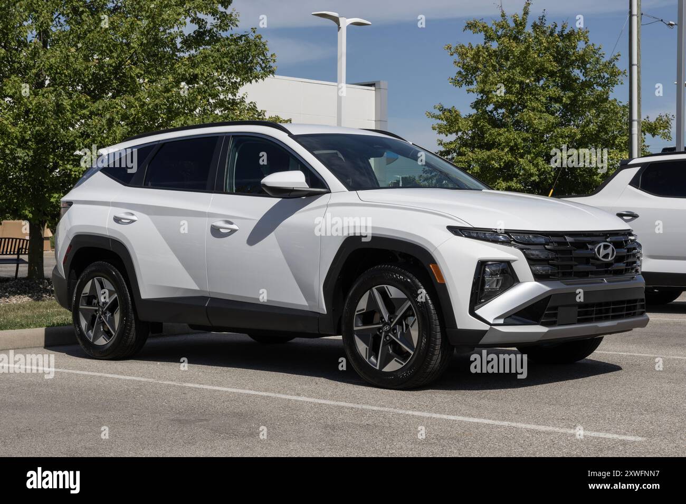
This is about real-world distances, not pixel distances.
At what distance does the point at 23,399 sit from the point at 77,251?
239cm

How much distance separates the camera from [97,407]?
627 cm

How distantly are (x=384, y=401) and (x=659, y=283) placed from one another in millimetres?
6428

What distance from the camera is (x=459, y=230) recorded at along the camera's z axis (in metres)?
6.24

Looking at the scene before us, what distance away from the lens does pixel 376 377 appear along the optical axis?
260 inches

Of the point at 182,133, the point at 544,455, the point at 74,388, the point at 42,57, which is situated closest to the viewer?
the point at 544,455

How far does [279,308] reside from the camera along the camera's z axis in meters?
7.16

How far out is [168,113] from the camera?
16125mm

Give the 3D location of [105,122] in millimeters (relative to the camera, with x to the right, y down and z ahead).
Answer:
(-3781, -2069, 15141)

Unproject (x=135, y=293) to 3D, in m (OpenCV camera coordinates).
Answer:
(-1.77, 0.35, 8.13)

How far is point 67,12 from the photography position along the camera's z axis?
1638cm

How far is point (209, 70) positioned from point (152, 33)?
4.09ft

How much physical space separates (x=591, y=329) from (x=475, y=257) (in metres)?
1.06

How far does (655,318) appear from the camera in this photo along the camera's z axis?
1140cm

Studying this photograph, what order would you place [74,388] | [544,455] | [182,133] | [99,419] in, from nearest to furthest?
[544,455] → [99,419] → [74,388] → [182,133]

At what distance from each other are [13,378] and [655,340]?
19.5 feet

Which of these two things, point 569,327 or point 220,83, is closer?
point 569,327

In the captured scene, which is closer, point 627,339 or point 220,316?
point 220,316

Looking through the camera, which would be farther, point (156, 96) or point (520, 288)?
point (156, 96)

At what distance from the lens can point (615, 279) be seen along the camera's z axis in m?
6.71

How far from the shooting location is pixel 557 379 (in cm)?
704

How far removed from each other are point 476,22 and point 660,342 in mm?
21294

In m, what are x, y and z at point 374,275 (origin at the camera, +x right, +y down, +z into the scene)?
(0.22, 0.17, 6.55)
